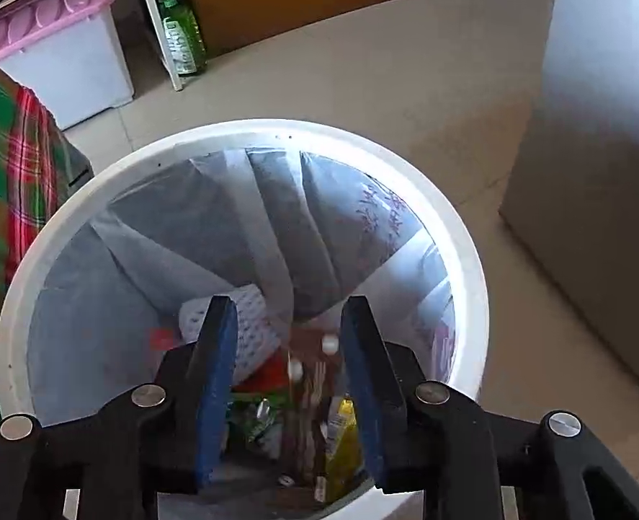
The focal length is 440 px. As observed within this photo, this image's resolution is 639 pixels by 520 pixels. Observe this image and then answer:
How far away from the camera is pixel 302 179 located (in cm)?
27.1

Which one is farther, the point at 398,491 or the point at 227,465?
the point at 227,465

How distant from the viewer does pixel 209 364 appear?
92 mm

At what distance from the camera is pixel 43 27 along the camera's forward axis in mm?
789

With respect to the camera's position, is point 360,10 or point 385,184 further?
point 360,10

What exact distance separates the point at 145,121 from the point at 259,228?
88.2 cm

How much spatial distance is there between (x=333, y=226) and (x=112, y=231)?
0.463 ft

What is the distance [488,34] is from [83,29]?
1.17 meters

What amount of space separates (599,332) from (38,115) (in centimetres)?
82.1

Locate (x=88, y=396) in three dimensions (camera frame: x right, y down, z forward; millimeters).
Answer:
(-128, 81, 220)

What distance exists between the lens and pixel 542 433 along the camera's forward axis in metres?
0.07

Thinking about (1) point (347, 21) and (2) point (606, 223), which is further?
(1) point (347, 21)

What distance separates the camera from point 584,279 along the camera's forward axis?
0.59 meters

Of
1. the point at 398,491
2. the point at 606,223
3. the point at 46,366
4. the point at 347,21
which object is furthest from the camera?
the point at 347,21

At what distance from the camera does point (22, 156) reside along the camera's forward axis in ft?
1.07

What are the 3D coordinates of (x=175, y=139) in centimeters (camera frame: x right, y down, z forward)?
(-8.8, -7.3, 25.5)

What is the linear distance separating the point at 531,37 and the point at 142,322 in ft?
4.64

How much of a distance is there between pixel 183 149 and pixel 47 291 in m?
0.12

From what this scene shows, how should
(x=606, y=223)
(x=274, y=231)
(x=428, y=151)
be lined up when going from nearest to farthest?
(x=274, y=231) → (x=606, y=223) → (x=428, y=151)

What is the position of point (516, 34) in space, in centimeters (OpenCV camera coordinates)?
(64.8, -69.4, 118.9)

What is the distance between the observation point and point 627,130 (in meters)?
0.41

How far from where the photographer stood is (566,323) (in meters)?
0.64

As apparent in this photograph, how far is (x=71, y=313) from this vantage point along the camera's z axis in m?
0.23
